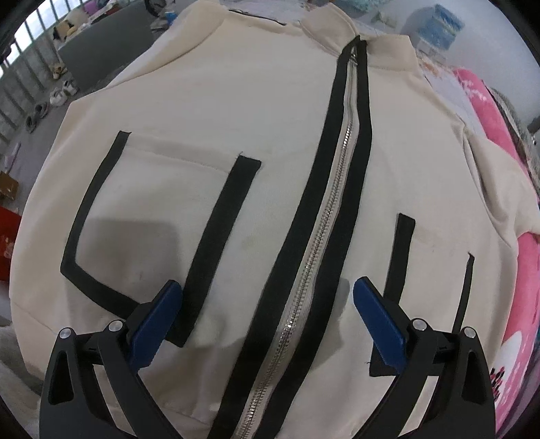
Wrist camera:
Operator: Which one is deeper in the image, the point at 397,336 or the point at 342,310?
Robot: point at 342,310
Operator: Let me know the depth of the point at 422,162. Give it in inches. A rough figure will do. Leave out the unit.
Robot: 6
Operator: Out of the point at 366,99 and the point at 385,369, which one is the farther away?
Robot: point at 366,99
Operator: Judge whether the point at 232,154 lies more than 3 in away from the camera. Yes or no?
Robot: Yes.
